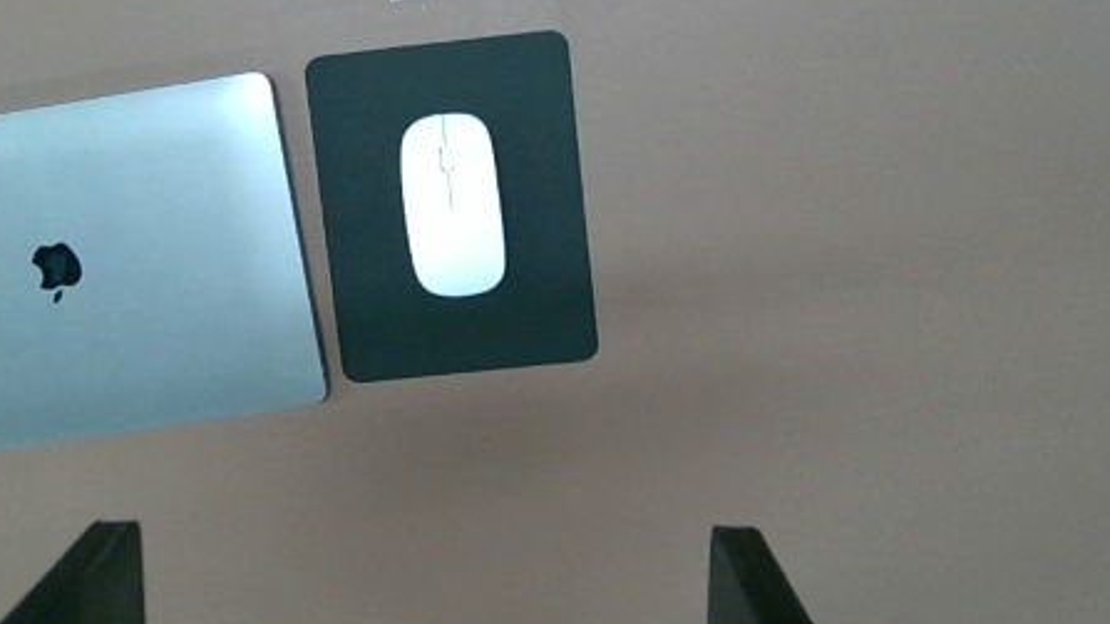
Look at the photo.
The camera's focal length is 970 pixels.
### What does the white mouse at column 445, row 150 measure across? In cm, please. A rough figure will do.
6 cm

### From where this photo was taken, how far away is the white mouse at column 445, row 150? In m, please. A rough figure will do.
0.59 m

